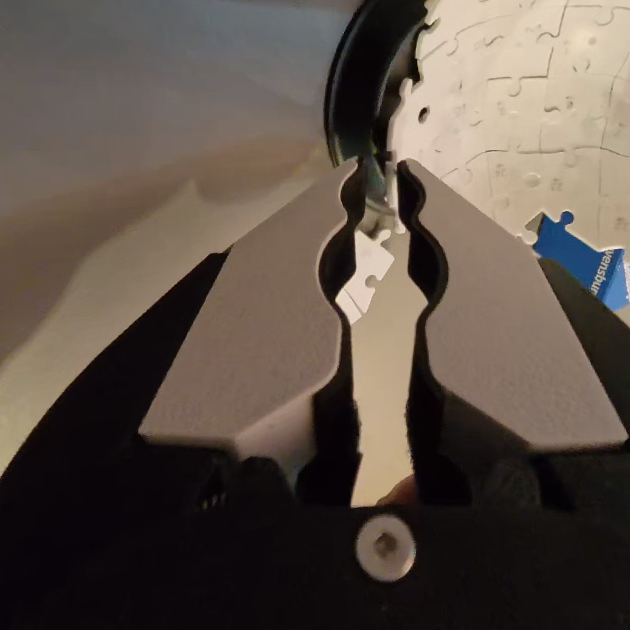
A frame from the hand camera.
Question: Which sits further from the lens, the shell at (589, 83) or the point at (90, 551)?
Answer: My answer is the shell at (589, 83).

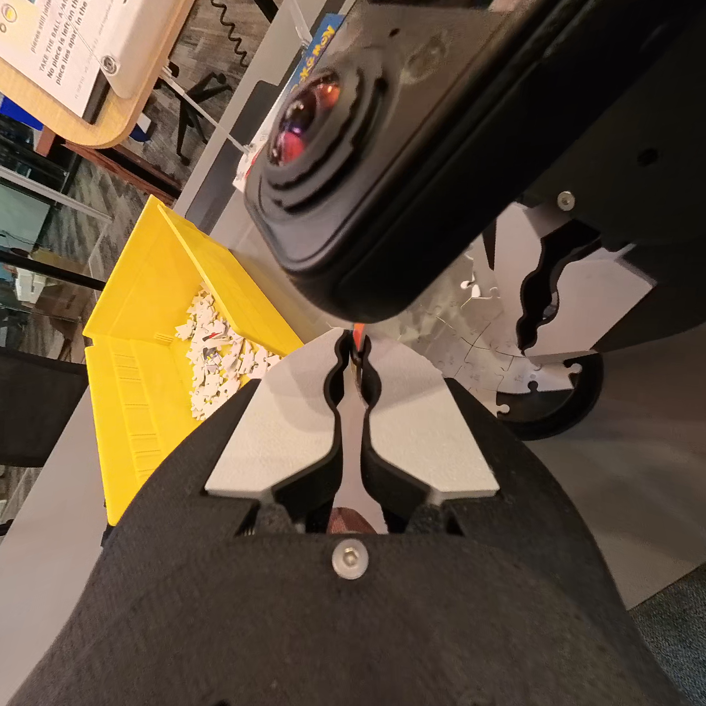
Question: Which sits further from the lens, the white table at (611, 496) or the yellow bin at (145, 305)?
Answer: My answer is the yellow bin.

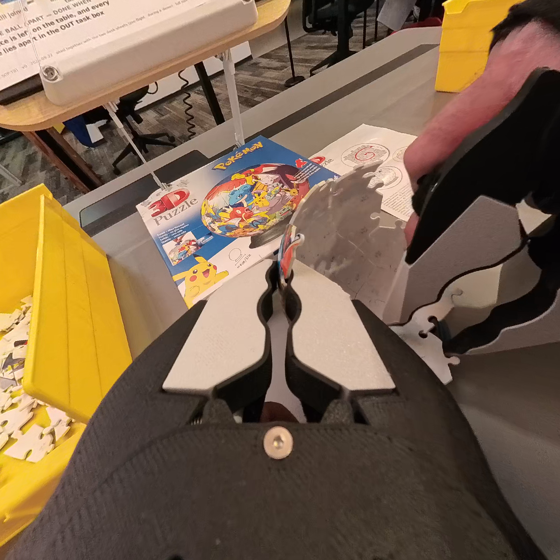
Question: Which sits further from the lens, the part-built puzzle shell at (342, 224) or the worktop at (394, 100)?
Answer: My answer is the worktop.

